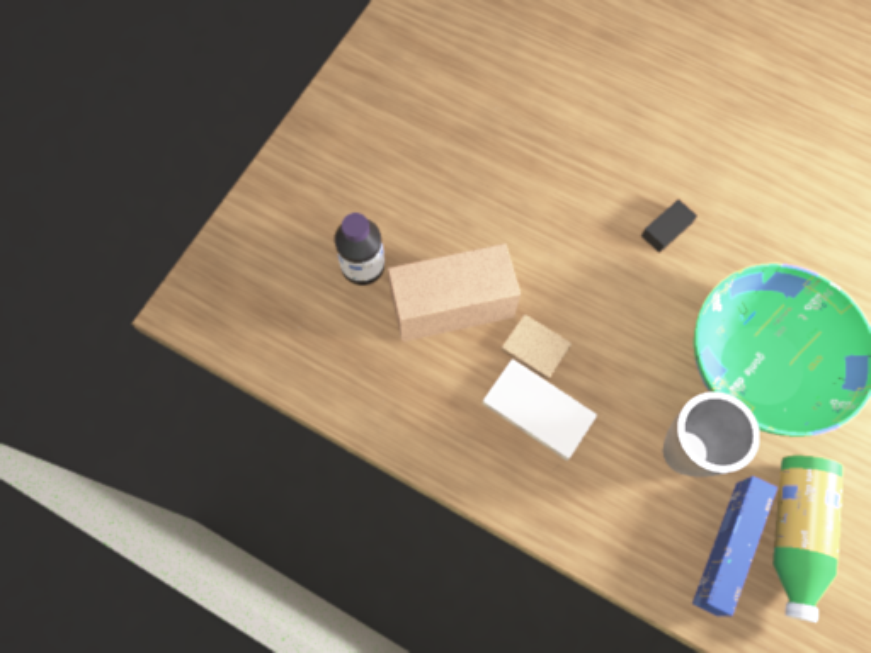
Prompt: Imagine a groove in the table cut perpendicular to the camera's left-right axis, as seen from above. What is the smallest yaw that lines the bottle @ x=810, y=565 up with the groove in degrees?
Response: about 12 deg

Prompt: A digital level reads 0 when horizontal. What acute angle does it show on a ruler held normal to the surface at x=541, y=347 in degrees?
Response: about 90 deg

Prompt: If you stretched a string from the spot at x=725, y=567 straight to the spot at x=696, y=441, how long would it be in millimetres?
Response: about 147 millimetres

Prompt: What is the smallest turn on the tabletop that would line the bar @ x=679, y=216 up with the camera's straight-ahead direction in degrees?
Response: about 47 deg

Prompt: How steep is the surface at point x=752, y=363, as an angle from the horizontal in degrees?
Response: about 0 deg

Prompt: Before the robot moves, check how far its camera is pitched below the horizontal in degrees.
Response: about 70 deg

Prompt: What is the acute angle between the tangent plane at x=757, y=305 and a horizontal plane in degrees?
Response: about 42 deg

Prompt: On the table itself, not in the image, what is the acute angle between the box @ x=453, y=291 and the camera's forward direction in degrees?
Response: about 76 deg

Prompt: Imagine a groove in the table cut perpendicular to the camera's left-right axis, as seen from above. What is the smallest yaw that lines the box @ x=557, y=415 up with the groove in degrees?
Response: about 56 deg

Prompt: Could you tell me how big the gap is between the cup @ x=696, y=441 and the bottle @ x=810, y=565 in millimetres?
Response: about 65 millimetres

